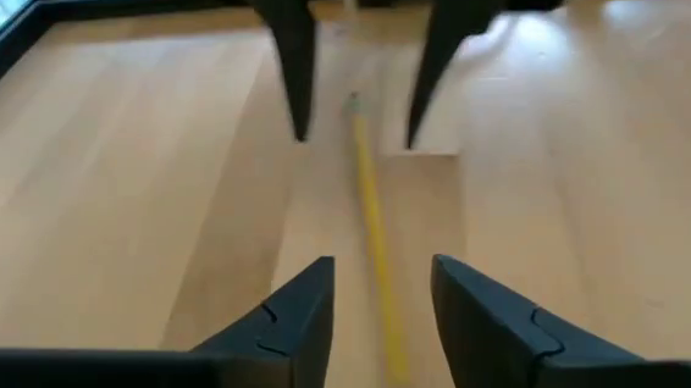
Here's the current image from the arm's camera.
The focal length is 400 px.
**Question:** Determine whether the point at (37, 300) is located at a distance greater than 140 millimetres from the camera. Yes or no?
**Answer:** Yes.

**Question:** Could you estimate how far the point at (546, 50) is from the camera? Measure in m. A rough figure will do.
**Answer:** Approx. 0.27 metres.

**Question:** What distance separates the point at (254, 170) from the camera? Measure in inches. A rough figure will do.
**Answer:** Approx. 9 inches.

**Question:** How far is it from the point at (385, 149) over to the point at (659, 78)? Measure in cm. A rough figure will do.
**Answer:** Approx. 17 centimetres.

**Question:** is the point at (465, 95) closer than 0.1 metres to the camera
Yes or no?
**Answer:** No.

